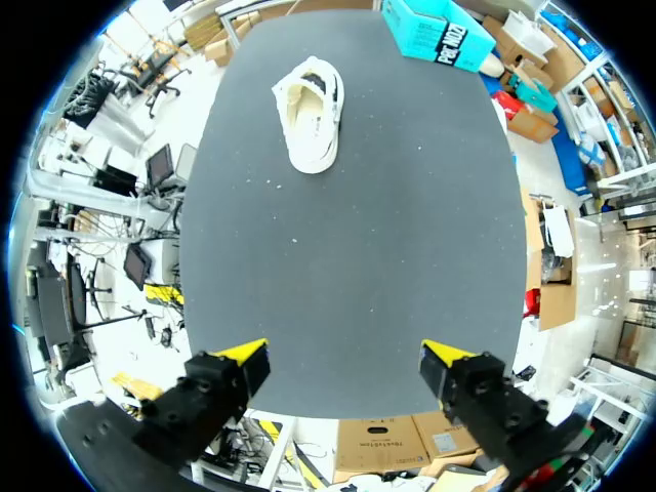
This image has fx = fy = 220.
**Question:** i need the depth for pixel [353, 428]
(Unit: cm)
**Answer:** 83.0 centimeters

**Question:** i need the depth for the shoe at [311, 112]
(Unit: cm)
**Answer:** 31.3 centimeters

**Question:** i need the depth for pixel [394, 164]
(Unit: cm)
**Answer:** 32.6 centimeters

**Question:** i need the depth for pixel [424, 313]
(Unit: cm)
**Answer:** 32.3 centimeters

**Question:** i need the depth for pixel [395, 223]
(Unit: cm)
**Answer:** 32.5 centimeters

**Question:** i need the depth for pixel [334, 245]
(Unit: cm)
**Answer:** 32.7 centimeters

